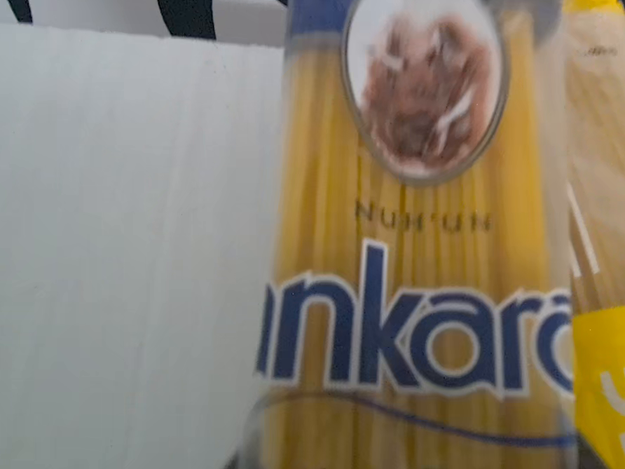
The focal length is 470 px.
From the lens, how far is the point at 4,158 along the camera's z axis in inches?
6.98

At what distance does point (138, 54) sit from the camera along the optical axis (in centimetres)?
20.3

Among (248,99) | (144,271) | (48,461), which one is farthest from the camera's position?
(248,99)

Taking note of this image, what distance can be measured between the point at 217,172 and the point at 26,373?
0.247ft

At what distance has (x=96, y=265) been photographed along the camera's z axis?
0.16m

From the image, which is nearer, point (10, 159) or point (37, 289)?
point (37, 289)

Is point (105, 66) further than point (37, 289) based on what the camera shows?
Yes

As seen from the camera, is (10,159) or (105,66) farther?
(105,66)

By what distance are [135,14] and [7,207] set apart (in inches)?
8.78

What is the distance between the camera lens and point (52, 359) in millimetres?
148

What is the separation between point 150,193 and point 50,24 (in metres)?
0.25

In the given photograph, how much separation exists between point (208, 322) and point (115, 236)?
41 millimetres

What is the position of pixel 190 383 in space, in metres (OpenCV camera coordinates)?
(-0.032, 0.038, 0.145)

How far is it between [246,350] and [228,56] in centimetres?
11.8

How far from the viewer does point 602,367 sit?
11.9 centimetres

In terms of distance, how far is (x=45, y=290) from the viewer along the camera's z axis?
15.7 cm

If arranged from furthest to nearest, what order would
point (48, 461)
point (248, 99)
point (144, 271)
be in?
point (248, 99)
point (144, 271)
point (48, 461)

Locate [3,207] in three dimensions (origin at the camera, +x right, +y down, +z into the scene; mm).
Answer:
(-92, -9, 169)

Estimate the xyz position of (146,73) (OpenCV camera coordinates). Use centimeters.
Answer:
(-6.3, -6.0, 19.8)

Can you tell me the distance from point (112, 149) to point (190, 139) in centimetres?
2.5

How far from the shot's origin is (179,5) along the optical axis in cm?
34.0

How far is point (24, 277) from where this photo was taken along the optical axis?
6.25 inches

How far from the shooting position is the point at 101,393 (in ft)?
0.47
